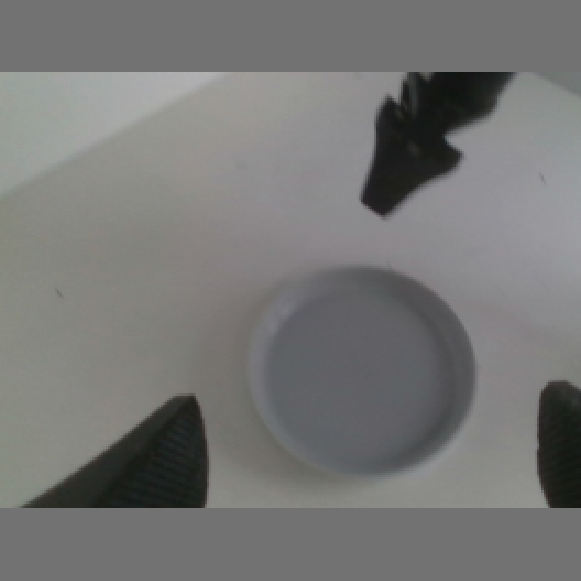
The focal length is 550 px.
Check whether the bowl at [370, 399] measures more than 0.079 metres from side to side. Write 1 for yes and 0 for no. 1
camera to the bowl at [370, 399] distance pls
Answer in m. ~0.46 metres
